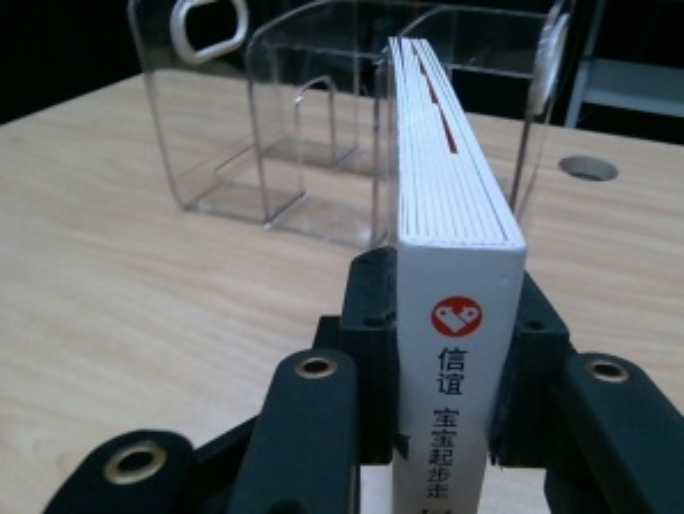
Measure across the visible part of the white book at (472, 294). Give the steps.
True size ≈ 1.7 cm
Endpoints: (399, 294), (518, 294)
Size in pixels = 518 − 399 = 119 px
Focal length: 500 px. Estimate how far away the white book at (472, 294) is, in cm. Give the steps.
Depth = focal length × true size ÷ size in pixels = 500 × 1.7 ÷ 119 = 7.1 cm
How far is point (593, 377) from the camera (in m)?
0.070
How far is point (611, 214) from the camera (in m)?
0.367
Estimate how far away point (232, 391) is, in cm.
23.8
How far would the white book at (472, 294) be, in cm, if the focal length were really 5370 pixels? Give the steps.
Depth = focal length × true size ÷ size in pixels = 5370 × 1.7 ÷ 119 = 76.7 cm
